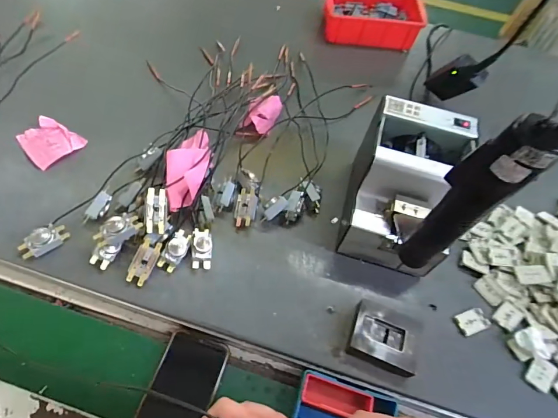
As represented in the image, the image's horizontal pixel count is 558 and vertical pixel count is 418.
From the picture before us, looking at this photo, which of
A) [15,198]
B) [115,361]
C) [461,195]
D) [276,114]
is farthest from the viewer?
[276,114]

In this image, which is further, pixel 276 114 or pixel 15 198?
pixel 276 114

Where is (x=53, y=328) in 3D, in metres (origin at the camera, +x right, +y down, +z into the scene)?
(-0.294, 0.155, 0.465)

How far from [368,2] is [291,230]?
1.877 feet

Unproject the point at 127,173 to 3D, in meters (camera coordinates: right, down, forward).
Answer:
(-0.229, -0.053, 0.546)

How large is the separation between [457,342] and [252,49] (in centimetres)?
73.3

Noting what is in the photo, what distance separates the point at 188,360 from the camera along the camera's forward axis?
0.453 meters

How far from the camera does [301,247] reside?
53.4 centimetres

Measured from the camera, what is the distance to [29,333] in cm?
45.7

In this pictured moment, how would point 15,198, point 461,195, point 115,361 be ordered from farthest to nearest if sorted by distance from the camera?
1. point 15,198
2. point 115,361
3. point 461,195

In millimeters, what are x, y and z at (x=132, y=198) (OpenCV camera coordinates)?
(-206, -15, 509)

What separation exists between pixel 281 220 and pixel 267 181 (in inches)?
2.56

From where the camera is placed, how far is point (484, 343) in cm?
49.9

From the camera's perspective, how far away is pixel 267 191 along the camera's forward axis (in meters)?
0.559

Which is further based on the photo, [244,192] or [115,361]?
[244,192]

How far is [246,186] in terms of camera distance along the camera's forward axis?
0.550 metres

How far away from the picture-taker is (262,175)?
569 millimetres

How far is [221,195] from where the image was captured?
536mm

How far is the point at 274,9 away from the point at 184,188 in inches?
21.58

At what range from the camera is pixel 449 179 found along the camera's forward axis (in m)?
0.323

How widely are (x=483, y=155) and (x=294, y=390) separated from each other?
0.339 metres

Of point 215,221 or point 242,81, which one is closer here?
point 215,221

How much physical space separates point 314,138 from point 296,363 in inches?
13.88
